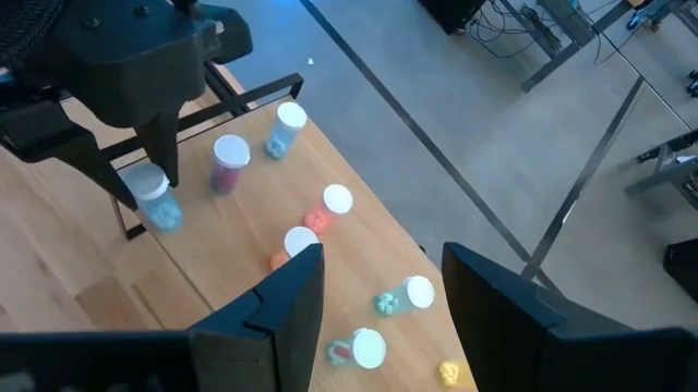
Q: If the camera rolled a full turn around its lens axis, which side of the image would the white cap at (231, 147) be on, right or left?
A: Left.
Q: With the gripper at the image centre, which of its sides is less likely to bump the white cap at (231, 147), left or right?
A: Right.
